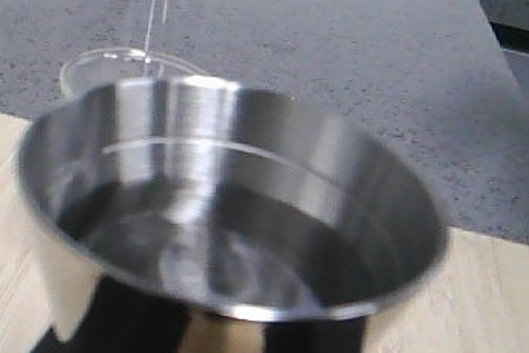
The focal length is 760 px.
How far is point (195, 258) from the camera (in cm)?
10.5
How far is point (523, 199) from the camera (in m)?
0.36
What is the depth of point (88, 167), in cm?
9.7
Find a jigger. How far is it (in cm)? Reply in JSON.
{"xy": [216, 218], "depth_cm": 10.6}
